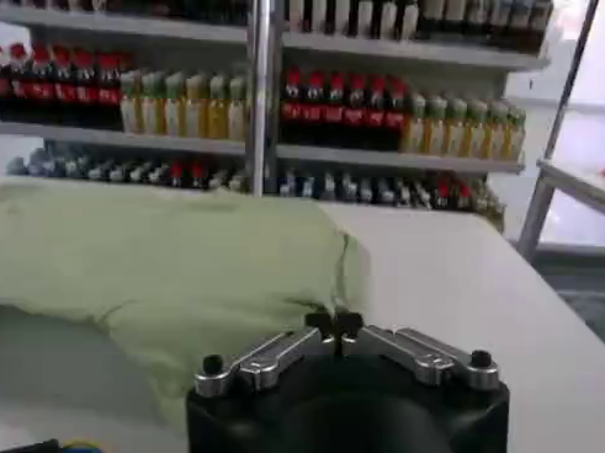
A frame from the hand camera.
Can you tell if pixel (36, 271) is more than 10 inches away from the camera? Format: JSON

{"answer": true}

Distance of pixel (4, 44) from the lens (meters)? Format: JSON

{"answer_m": 1.926}

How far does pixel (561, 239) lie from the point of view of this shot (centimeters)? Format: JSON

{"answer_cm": 222.0}

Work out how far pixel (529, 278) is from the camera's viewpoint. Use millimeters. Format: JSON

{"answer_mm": 540}

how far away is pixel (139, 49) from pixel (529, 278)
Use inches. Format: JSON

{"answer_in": 62.8}

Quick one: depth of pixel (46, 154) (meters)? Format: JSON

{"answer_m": 1.604}

